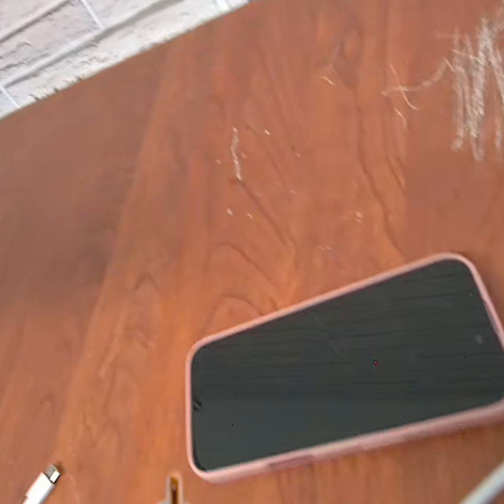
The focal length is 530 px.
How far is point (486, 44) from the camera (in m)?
0.311
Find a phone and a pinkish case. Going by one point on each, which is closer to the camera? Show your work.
Phone: pixel (382, 364), depth ≈ 24.6 cm
Pinkish case: pixel (481, 416), depth ≈ 21.2 cm
Comparison: 21.2 < 24.6
Answer: pinkish case
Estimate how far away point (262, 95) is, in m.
0.407
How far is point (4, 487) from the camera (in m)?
0.348
